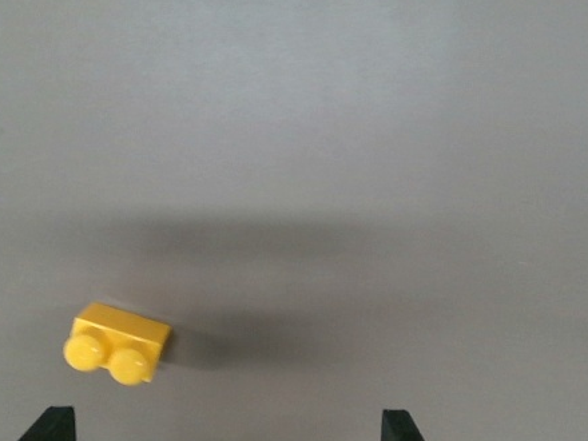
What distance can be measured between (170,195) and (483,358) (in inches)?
10.78

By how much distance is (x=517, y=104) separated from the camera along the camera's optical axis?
1.261 feet

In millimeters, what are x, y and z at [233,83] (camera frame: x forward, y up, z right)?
(369, 98, -44)

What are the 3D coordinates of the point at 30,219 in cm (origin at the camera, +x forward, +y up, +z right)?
(37.5, 0.1, -19.7)

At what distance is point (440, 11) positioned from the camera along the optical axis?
0.370 m

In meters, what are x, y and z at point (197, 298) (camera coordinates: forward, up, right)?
(0.393, -0.060, -0.074)

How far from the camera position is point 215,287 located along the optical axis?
39.2 cm

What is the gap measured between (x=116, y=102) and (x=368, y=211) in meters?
0.200

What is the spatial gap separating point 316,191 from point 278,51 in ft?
0.340

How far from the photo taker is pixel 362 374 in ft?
1.347

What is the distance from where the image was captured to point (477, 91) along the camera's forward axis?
0.381 meters

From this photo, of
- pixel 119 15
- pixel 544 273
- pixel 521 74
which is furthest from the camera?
pixel 544 273

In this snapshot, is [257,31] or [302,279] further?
[302,279]

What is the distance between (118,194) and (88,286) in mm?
75

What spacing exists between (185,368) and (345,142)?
0.213 m

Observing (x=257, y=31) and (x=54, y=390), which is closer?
(x=257, y=31)

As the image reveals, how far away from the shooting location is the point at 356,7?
14.43 inches

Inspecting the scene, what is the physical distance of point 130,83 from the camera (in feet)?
1.195

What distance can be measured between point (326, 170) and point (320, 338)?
0.428 feet

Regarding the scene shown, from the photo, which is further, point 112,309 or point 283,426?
point 283,426

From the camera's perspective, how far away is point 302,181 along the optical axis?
383mm

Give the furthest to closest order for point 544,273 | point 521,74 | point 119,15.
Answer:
1. point 544,273
2. point 521,74
3. point 119,15

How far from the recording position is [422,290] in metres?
0.403
